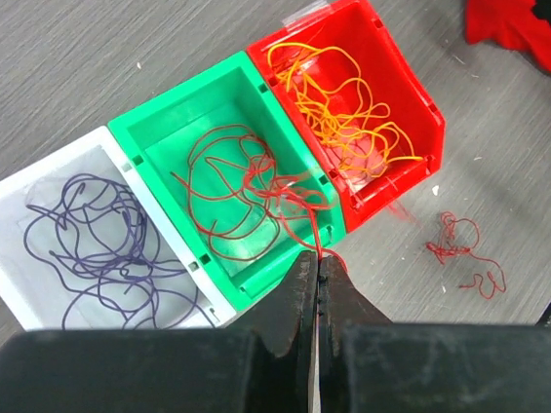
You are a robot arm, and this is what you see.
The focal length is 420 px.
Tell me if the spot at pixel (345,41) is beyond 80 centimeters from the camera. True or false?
false
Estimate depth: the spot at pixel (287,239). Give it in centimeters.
roughly 40.4 centimeters
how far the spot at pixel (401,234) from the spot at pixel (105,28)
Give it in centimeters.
roughly 34.7 centimeters
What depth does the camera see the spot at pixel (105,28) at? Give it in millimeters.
roughly 408 millimeters
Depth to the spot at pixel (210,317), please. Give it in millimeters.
roughly 355 millimeters
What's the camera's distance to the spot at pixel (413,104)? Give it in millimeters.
roughly 375 millimeters
